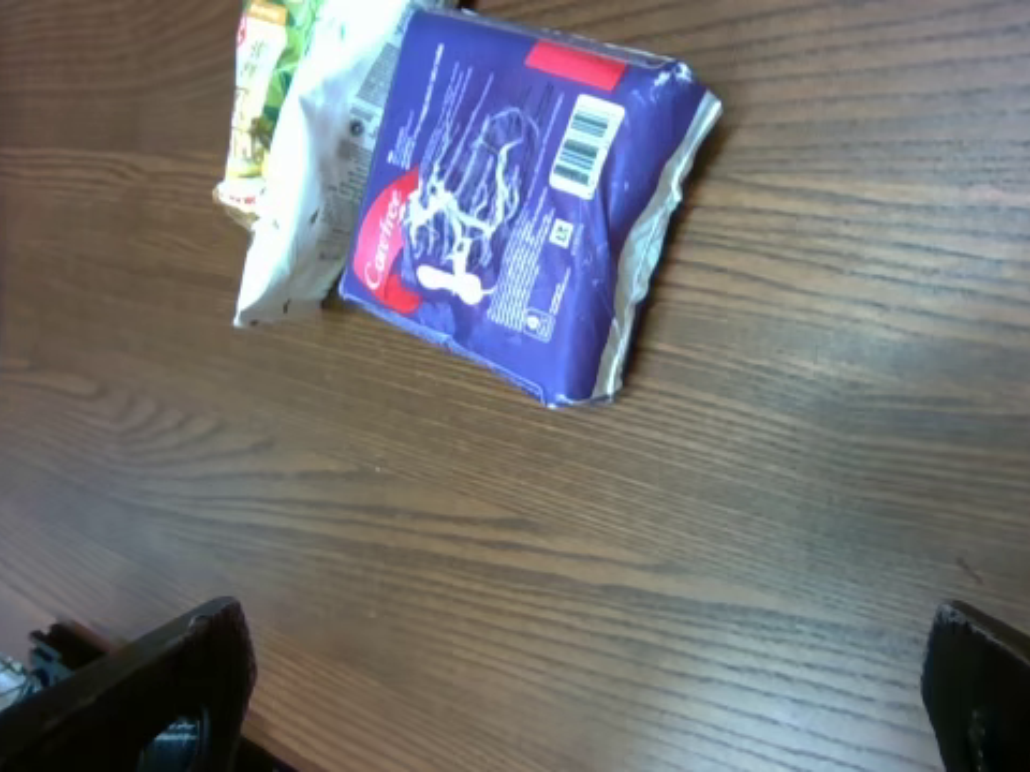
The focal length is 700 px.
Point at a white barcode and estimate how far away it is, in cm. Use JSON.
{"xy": [597, 116], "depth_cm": 23.8}
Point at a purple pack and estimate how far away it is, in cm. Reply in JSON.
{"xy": [543, 127], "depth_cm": 24.6}
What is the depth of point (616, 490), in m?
0.310
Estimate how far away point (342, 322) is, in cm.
38.0
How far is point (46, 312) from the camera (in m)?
0.521
